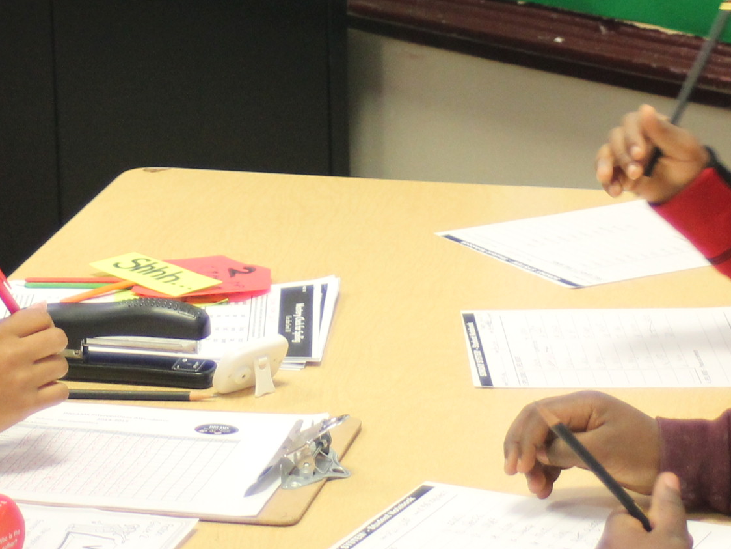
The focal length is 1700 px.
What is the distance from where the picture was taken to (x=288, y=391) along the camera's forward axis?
1.46 m

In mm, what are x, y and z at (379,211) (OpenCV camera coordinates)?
(16, -74, 2001)

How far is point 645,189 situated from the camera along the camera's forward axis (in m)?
1.74

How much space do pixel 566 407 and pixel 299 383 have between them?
1.05 ft

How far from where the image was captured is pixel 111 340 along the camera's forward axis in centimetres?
149

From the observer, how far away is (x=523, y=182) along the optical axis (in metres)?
3.08

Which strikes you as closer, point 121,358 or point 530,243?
point 121,358

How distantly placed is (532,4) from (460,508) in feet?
5.97

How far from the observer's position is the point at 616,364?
1501 millimetres

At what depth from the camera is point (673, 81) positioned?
2.68 m

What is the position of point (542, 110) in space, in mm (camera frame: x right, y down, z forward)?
(311, -288, 2978)

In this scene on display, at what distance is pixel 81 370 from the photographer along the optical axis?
4.84ft

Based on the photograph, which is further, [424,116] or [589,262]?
[424,116]

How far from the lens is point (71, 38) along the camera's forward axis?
2709 mm

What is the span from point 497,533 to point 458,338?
410mm

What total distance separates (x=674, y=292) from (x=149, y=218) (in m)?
0.62

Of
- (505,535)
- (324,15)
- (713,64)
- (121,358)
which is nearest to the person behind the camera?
(505,535)

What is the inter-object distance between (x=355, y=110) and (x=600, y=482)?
2156 millimetres

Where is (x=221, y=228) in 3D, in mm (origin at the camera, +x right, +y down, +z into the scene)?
(-164, -53, 1930)

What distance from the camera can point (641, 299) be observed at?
66.4 inches

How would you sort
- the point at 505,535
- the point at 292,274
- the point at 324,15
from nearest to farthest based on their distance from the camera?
1. the point at 505,535
2. the point at 292,274
3. the point at 324,15

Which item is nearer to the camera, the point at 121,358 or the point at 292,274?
the point at 121,358

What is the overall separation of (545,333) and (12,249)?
1.35 m
